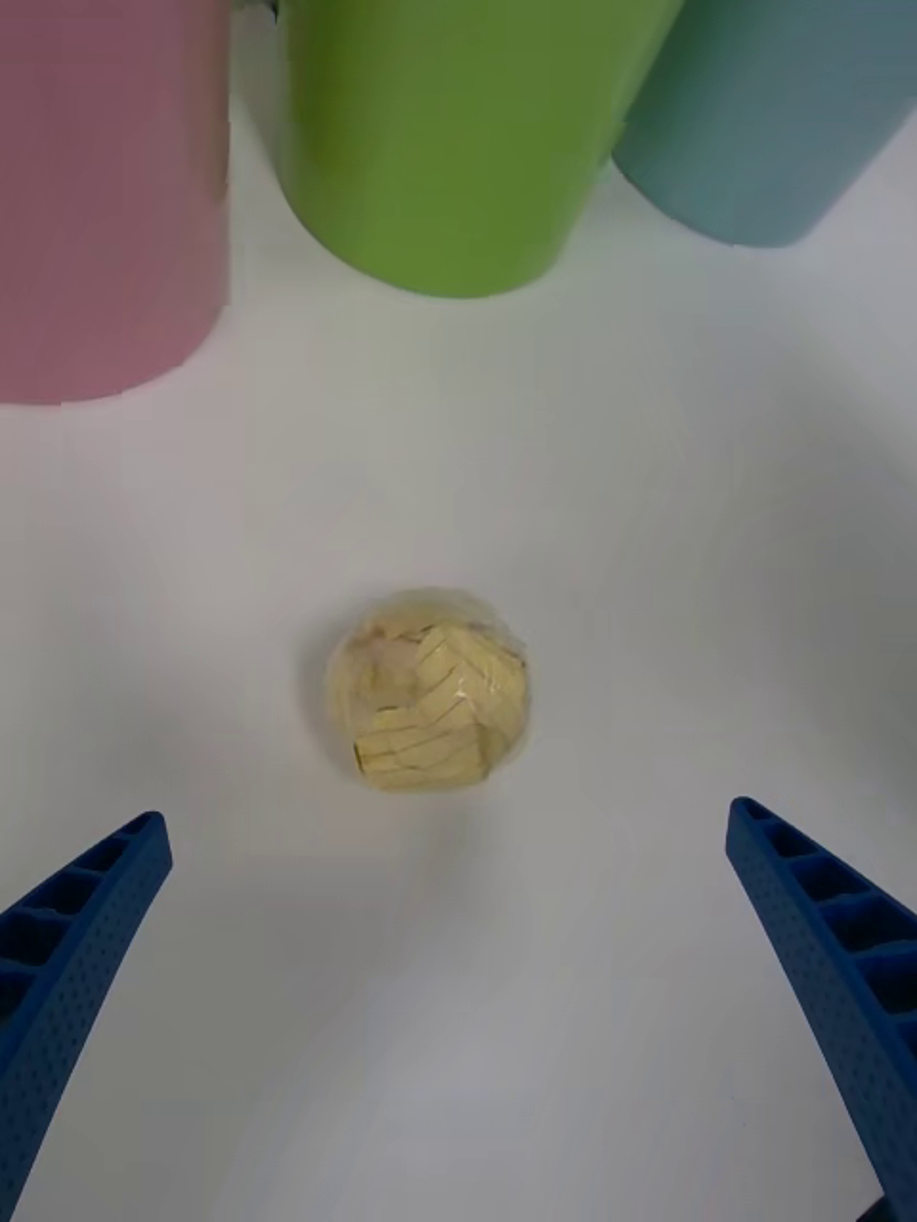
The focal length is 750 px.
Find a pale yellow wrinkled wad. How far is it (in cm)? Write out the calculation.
Pixel: (425, 690)
Edges: (330, 703), (525, 679)
Apparent span = √((525 − 330)² + (703 − 679)²) = 196 px
Actual span ≈ 6.0 cm
Distance = focal length × actual span / apparent span = 750 × 6.0 / 196 = 23.0 cm
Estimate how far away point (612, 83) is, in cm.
28.1
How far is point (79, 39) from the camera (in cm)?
18.2
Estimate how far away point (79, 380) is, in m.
0.283
